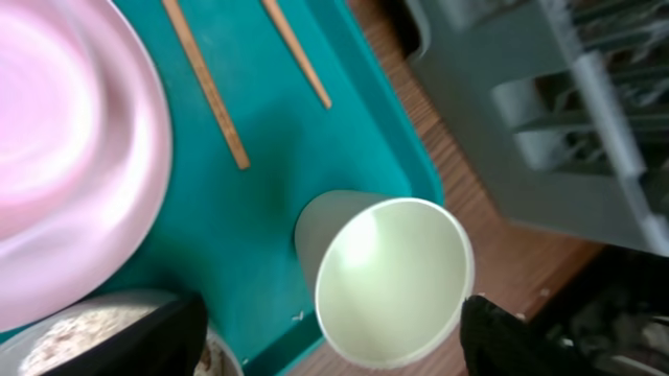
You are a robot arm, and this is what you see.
1. Left of the end effector or right of it, where's the cup at (382, 302)?
Right.
2. Estimate how far from the lens the plate at (61, 257) is.
6.4 in.
3. Determine the axial distance between the fingertips and the cup at (382, 302).
2.8 in.
4. Left or right: which way must the jaws travel to line up with the plate at (61, 257)?
Left.
